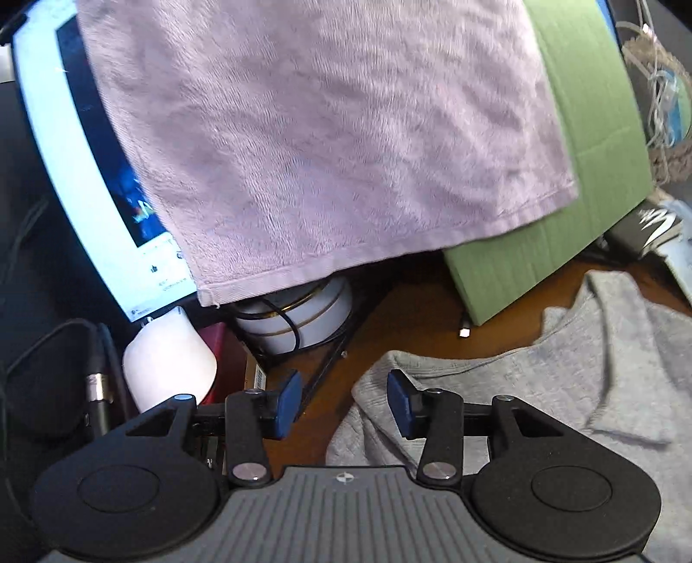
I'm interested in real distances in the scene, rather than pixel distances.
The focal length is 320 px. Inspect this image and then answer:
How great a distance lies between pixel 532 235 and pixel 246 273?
0.730ft

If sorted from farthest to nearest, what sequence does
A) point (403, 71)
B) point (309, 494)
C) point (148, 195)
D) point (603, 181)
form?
point (603, 181)
point (148, 195)
point (403, 71)
point (309, 494)

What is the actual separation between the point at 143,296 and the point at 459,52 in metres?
0.293

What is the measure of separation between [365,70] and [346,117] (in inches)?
1.26

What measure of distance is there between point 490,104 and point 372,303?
0.740 ft

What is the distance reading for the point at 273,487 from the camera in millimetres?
55

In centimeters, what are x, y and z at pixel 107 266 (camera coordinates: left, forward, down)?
(19.3, 20.9, -2.8)

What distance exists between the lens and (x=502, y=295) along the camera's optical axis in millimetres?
249

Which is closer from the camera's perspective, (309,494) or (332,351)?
(309,494)

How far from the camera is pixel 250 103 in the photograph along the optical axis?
0.527 feet

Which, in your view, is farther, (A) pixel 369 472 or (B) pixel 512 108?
(B) pixel 512 108

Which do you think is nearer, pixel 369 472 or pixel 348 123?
pixel 369 472

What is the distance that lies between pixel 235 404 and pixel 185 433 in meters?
0.021

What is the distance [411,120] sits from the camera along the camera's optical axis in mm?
168

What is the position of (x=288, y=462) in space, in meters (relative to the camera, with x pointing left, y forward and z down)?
(0.044, 0.227, 0.125)

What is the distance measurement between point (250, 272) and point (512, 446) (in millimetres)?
194

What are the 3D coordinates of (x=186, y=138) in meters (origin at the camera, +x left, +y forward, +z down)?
(0.100, 0.166, -0.102)

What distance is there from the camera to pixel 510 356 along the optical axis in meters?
0.221

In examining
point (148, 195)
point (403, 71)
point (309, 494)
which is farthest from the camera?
point (148, 195)

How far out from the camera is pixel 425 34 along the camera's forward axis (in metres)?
0.142

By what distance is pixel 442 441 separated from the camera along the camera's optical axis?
0.233ft

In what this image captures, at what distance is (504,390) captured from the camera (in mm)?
204

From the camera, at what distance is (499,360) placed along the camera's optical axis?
223mm
